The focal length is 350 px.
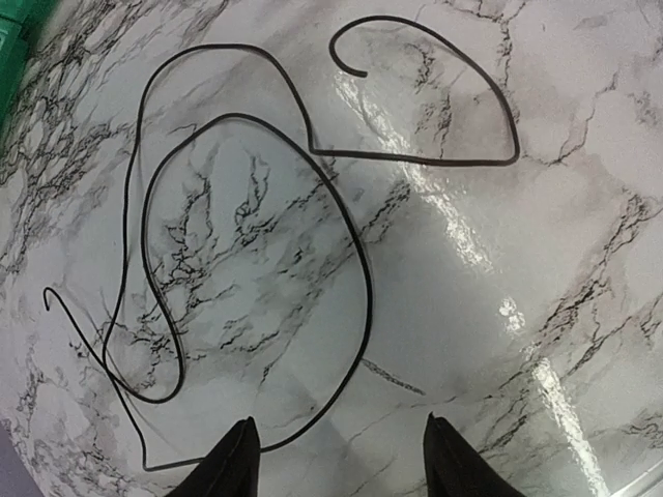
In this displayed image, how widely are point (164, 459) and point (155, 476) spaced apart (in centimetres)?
2.2

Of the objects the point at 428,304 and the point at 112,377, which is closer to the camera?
the point at 428,304

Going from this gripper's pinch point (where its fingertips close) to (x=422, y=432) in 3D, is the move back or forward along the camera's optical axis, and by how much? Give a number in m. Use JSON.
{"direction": "forward", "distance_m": 0.031}

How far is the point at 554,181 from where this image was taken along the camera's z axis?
0.351 feet

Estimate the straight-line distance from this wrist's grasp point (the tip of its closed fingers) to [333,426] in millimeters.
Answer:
43

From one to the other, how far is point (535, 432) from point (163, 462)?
0.191 metres

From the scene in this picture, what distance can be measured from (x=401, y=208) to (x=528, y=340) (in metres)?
0.068

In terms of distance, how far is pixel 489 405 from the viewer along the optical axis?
0.384 ft

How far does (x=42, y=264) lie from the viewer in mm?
174

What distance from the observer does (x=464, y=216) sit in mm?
116

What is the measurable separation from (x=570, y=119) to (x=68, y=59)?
0.286 m

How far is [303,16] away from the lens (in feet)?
0.406

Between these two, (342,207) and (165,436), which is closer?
(342,207)

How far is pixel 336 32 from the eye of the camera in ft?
0.398

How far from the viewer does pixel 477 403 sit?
118mm

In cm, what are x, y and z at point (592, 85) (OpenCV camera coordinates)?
(9.8, -6.6, 9.9)

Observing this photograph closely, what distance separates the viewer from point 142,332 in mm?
153

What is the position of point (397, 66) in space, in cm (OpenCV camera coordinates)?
(2.2, -7.1, 11.7)

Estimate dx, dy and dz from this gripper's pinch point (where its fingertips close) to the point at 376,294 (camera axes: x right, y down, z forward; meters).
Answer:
(0.013, -0.039, 0.032)

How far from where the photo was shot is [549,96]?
10.4cm

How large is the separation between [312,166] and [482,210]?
0.064 m

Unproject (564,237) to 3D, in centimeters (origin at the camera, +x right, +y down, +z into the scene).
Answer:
(8.1, -0.6, 10.7)

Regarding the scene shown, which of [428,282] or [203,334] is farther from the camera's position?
[203,334]

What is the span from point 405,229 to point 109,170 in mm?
151

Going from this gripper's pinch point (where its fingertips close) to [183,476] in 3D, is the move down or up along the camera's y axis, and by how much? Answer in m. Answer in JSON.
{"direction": "down", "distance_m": 0.071}
